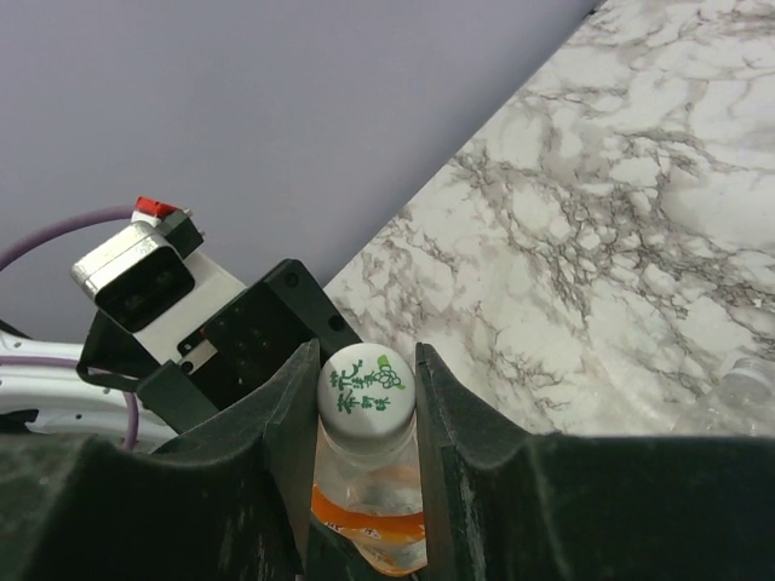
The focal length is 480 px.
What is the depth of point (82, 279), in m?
0.204
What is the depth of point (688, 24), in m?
0.595
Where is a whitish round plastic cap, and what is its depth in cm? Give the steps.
Pixel: (367, 396)
Endpoints: (366, 344), (366, 453)
Apparent span = 453 - 344 = 109 px
Physical span ~ 3.0 cm
Distance = focal length * physical span / apparent span = 480 * 3.0 / 109 = 13.2 cm
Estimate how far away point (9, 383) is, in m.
0.381
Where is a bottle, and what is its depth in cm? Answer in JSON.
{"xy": [380, 430], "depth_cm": 12.5}
